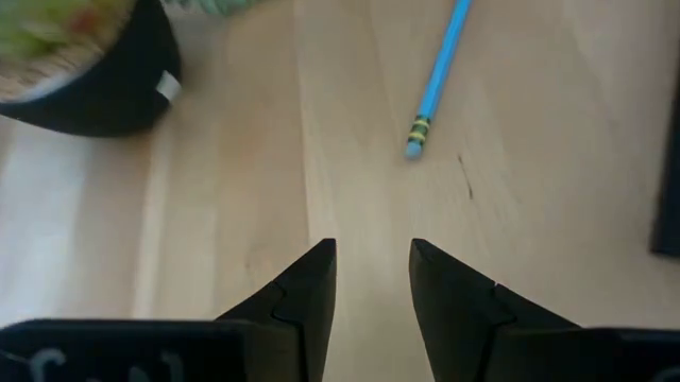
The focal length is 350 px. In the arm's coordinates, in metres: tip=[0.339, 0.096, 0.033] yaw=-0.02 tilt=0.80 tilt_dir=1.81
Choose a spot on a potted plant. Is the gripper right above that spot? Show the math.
Potted plant: pixel (90, 54)
Going straight down, the gripper lands at: (392, 276)
Gap right in the image: about -0.119 m
Gap up in the image: about 0.091 m
Image right, in the arm's axes = (cos(yaw), sin(yaw)) = (cos(-0.02), sin(-0.02)) = (1.000, -0.020)
Image up, in the arm's axes = (-sin(yaw), cos(yaw)) = (0.020, 1.000)
Move = gap right * image right + gap up * image up = -0.119 * (1.000, -0.020) + 0.091 * (0.020, 1.000) = (-0.117, 0.093) m
Target = tip + move = (0.339, 0.096) + (-0.117, 0.093) = (0.222, 0.189) m
Length of the move = sqrt((-0.117)^2 + 0.093^2) = 0.149 m
Lined up (within 0.02 m)? 0.149 >= 0.02, so no
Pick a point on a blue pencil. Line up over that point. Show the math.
Blue pencil: pixel (440, 72)
Going straight down, the gripper lands at: (392, 276)
Gap right in the image: about 0.031 m
Gap up in the image: about 0.099 m
Image right, in the arm's axes = (cos(yaw), sin(yaw)) = (cos(-0.02), sin(-0.02)) = (1.000, -0.020)
Image up, in the arm's axes = (-sin(yaw), cos(yaw)) = (0.020, 1.000)
Move = gap right * image right + gap up * image up = 0.031 * (1.000, -0.020) + 0.099 * (0.020, 1.000) = (0.033, 0.098) m
Target = tip + move = (0.339, 0.096) + (0.033, 0.098) = (0.372, 0.194) m
Length of the move = sqrt(0.033^2 + 0.098^2) = 0.103 m
Lined up to begin with (within 0.02 m)? 0.103 >= 0.02, so no
